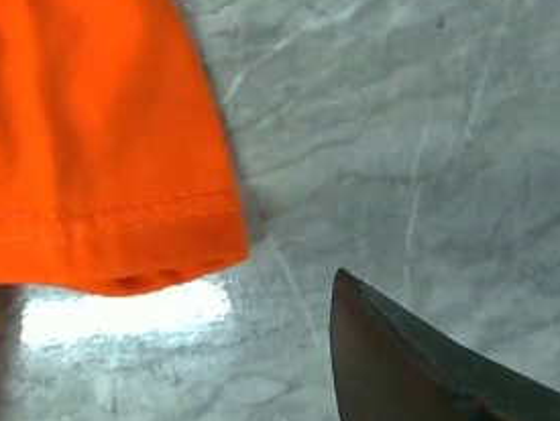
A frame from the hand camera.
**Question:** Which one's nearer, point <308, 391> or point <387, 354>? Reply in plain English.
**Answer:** Point <387, 354> sits closer.

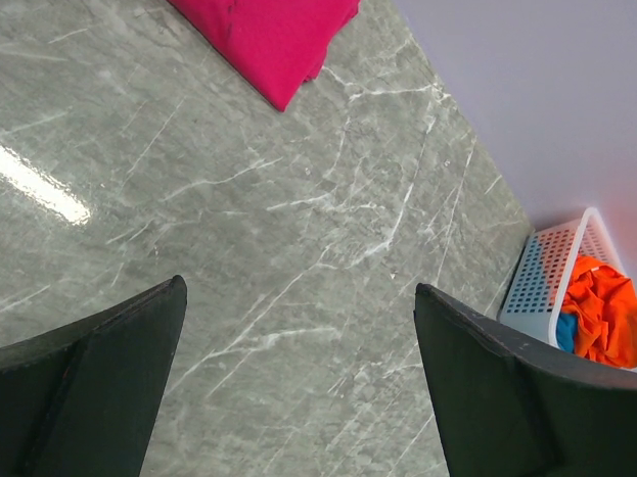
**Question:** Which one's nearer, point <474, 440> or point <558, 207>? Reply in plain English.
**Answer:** Point <474, 440> sits closer.

